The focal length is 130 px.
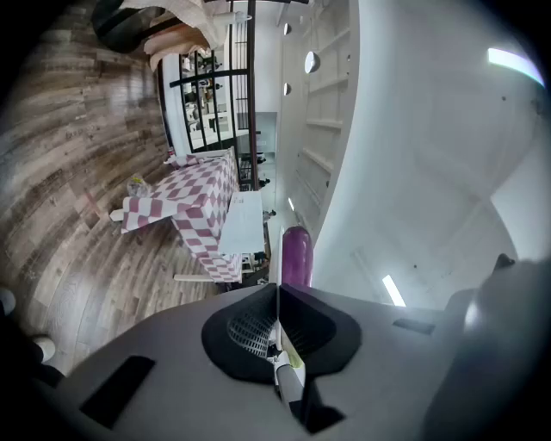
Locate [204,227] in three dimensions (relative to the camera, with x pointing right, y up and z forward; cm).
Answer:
(-37.2, -4.7, 63.0)

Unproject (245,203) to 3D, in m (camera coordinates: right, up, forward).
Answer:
(-0.233, 0.118, 0.992)

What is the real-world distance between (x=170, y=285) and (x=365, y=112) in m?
3.067

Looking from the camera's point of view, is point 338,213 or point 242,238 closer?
point 242,238

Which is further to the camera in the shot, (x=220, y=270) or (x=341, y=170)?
(x=341, y=170)

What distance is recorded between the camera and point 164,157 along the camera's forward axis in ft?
3.425

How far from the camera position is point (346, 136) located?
4.777 ft

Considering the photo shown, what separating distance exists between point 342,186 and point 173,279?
261.4 centimetres

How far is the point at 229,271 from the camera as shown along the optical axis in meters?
1.014

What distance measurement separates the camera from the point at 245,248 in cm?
65.7

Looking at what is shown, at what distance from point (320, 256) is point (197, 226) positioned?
3.315 meters

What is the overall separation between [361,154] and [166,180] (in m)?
2.288

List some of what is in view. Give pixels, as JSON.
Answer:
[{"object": "eggplant", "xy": [296, 256]}]

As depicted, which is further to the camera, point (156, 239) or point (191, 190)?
point (156, 239)

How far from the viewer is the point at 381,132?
1372 millimetres

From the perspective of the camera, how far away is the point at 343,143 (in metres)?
1.556

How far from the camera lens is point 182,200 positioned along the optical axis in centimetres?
51.5

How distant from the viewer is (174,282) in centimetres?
112.3
